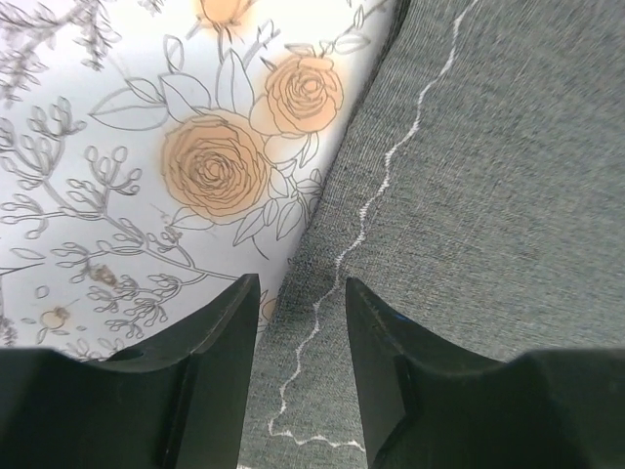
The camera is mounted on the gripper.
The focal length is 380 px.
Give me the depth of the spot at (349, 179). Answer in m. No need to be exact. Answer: 0.14 metres
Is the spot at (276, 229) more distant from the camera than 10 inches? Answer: no
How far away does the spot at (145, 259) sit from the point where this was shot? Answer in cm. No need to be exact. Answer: 15 centimetres
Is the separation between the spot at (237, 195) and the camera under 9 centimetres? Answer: no
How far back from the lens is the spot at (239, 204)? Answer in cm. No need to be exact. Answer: 15 centimetres
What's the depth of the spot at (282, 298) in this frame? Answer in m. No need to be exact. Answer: 0.16 metres
